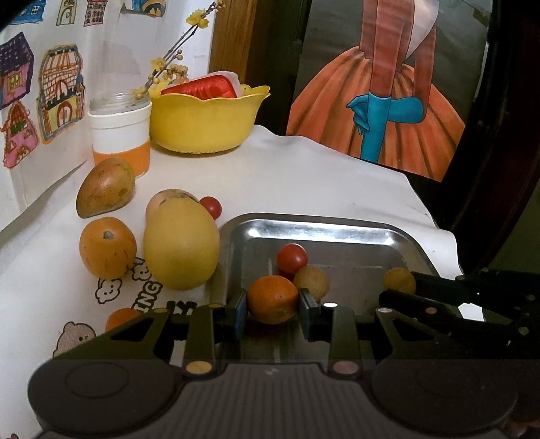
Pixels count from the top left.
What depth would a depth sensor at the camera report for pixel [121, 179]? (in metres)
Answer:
0.21 m
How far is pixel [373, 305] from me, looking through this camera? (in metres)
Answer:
0.19 m
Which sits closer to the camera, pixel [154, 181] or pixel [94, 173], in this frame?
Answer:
Pixel [94, 173]
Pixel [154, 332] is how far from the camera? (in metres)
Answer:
0.08 m
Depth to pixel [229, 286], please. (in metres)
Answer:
0.17 m
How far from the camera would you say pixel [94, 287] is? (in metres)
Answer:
0.15 m
